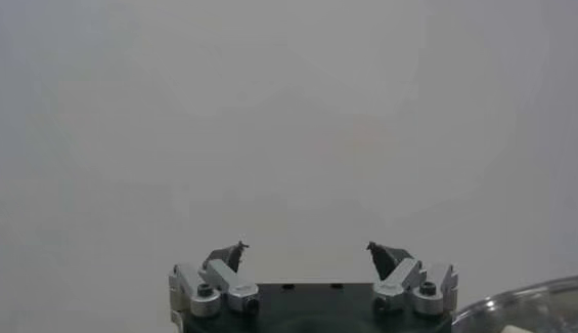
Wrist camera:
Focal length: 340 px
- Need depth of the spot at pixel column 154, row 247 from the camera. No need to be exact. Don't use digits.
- Twenty-five inches
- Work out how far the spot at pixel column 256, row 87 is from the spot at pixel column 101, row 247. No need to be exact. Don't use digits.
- Sixteen inches
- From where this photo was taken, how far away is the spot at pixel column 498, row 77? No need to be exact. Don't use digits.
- Twenty-five inches
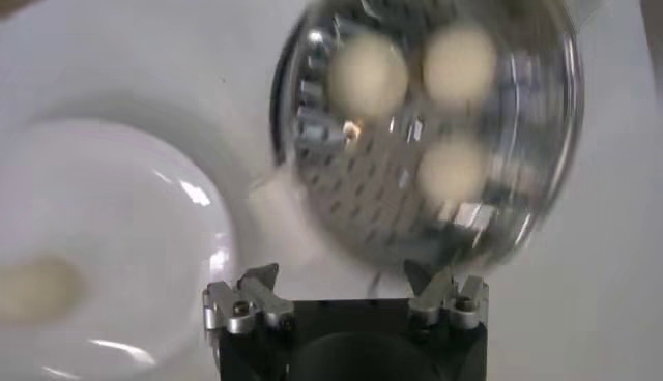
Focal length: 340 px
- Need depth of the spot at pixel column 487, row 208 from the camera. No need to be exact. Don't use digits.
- Fourteen inches
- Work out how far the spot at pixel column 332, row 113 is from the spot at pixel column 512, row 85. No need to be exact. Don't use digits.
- Eight inches
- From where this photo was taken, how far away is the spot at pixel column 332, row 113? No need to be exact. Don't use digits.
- Thirteen inches
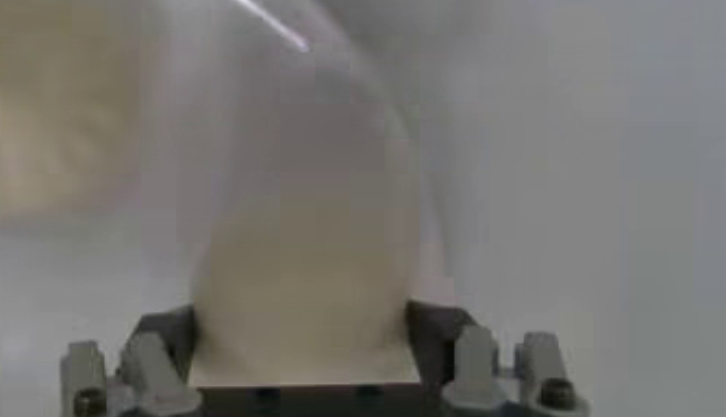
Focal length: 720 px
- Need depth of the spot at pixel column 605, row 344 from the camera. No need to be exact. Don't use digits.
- Thirteen inches
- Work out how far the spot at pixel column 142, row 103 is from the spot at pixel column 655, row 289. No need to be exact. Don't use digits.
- Nine inches
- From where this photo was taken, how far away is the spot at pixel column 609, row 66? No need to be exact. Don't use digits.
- Twelve inches
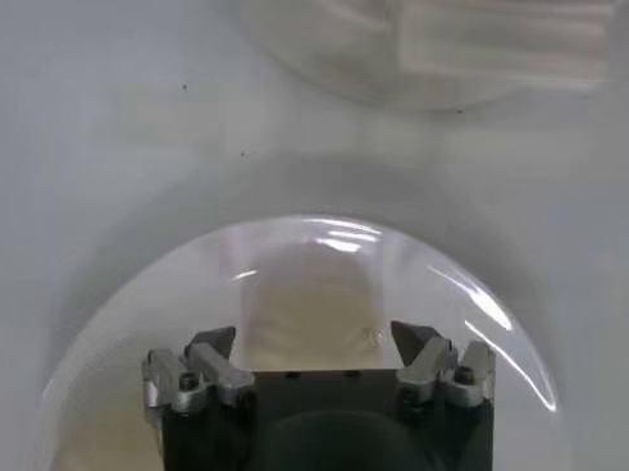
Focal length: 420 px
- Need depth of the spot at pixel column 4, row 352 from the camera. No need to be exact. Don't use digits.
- Ten inches
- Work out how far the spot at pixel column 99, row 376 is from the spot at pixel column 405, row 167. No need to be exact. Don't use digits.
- Nine inches
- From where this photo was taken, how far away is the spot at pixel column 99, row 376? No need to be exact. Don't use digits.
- Nine inches
